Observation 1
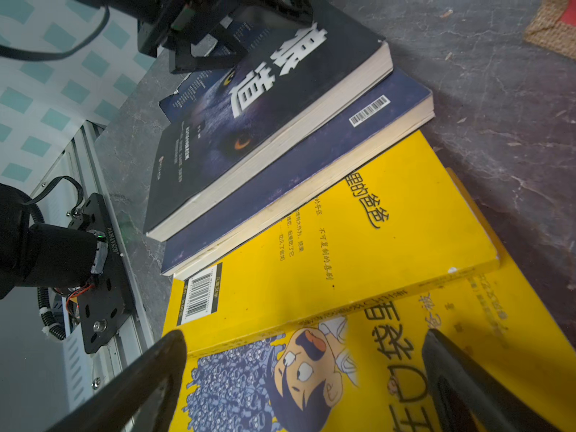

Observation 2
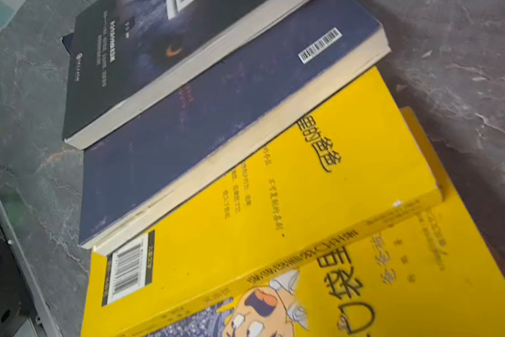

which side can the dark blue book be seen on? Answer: left
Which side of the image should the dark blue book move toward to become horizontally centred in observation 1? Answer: left
